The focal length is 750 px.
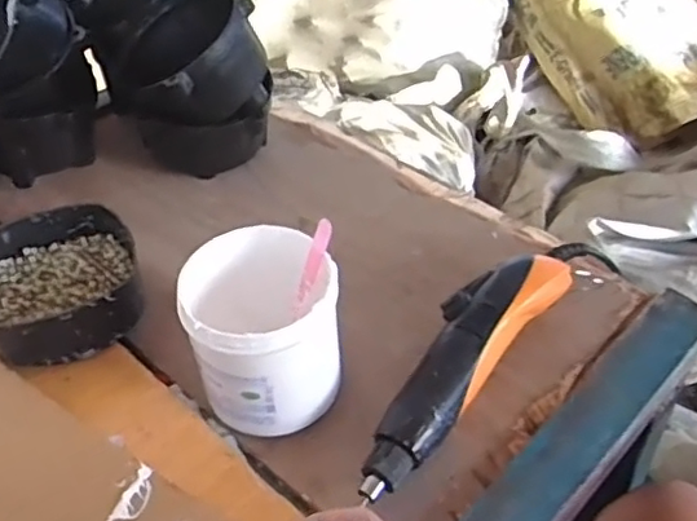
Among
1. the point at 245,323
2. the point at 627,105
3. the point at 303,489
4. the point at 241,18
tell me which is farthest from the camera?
the point at 627,105

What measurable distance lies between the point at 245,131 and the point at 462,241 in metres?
0.217

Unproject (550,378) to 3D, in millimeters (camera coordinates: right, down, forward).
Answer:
(140, 81, 521)

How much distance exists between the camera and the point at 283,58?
1.864 m

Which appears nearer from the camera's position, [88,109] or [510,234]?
[510,234]

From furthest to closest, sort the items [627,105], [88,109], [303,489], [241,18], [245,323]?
[627,105] > [88,109] > [241,18] > [245,323] > [303,489]

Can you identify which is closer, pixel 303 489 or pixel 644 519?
pixel 303 489

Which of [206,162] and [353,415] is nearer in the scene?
[353,415]

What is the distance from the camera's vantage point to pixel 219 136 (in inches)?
26.35

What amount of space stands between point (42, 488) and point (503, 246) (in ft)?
1.272

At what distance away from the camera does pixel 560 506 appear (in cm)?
45.3

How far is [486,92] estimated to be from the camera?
165.1 cm

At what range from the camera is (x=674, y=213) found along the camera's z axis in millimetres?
1363

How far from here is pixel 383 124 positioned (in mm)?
1601

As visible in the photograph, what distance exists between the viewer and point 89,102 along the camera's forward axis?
701mm

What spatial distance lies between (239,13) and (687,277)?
96.0 centimetres

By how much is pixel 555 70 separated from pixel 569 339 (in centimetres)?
127.0

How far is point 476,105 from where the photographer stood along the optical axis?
5.575ft

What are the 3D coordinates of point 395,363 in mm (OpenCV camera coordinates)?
(33, 73, 528)

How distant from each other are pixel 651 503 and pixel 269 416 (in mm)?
325

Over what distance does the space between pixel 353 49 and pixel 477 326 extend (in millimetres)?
1356

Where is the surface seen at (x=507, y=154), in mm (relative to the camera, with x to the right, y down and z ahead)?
(357, -238, 1681)

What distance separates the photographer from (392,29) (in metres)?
1.681
